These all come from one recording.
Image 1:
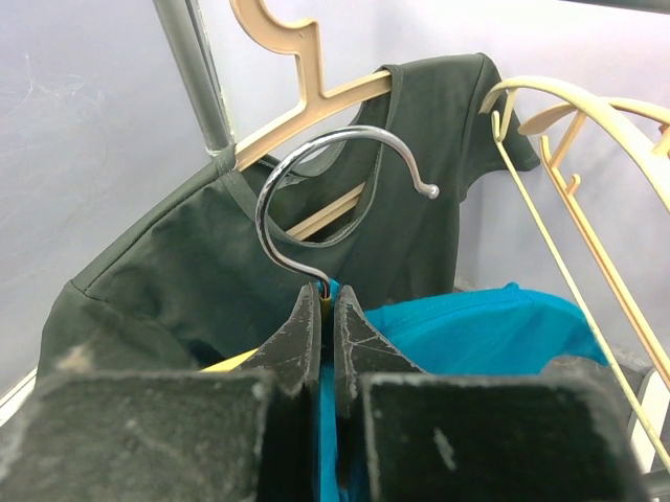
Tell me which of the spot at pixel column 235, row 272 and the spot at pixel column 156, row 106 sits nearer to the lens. Pretty sure it's the spot at pixel column 235, row 272.
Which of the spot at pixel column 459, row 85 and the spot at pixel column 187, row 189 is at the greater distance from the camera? The more distant is the spot at pixel column 459, row 85.
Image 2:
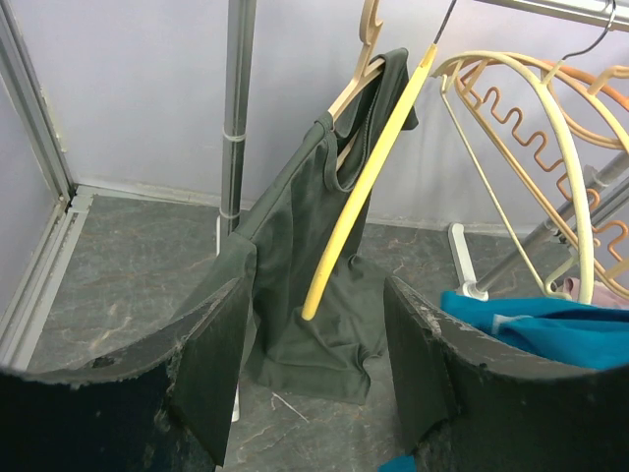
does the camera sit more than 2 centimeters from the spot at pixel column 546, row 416 Yes
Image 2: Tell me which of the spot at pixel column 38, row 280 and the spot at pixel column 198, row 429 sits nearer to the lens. The spot at pixel column 198, row 429, I think.
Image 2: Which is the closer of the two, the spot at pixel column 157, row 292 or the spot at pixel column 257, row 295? That would be the spot at pixel column 257, row 295.
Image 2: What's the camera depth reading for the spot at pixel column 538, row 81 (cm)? Estimated at 36.5 centimeters.
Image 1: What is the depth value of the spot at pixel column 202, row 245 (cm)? 26.9 centimeters.
